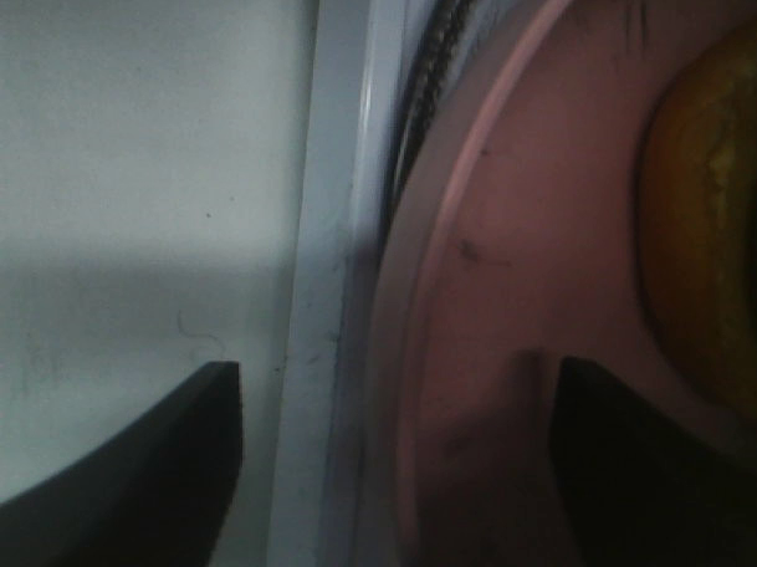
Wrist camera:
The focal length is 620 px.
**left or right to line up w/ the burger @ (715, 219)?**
right

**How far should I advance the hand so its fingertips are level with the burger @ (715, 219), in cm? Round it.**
3 cm

